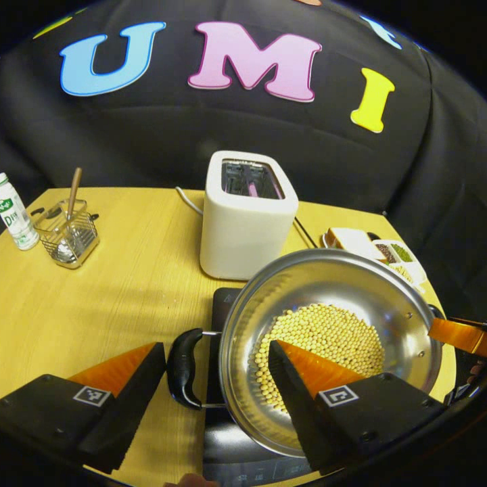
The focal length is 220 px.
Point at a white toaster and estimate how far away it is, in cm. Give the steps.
Pixel: (251, 200)
Edge pixels: (203, 212), (292, 221)
Size in the image = sqrt((292 - 203)^2 + (221 - 212)^2) = 89 px
True size: about 11.2 cm
Depth = focal length * true size / size in the image = 220 * 11.2 / 89 = 27.7 cm
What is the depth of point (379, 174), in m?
0.622
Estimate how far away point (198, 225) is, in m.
0.475
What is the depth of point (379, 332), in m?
0.215
